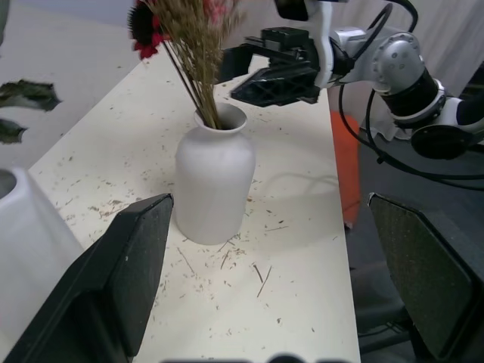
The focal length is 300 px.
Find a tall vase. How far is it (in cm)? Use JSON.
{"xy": [215, 159], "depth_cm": 24.3}
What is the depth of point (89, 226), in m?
0.309
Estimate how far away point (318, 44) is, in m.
0.270
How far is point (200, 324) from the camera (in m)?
0.259
